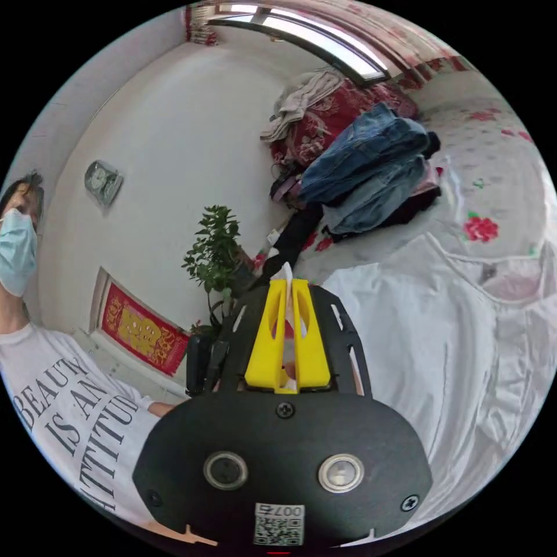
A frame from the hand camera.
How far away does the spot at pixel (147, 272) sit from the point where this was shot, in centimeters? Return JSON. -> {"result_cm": 148.6}
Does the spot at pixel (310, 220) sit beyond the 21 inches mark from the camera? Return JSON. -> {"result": true}
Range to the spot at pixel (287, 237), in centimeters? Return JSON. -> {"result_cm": 108.3}
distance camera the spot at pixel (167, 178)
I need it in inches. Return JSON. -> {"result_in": 46.2}
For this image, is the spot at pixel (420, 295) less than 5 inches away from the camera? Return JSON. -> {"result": false}
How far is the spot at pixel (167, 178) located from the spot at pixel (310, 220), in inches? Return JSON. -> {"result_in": 56.3}
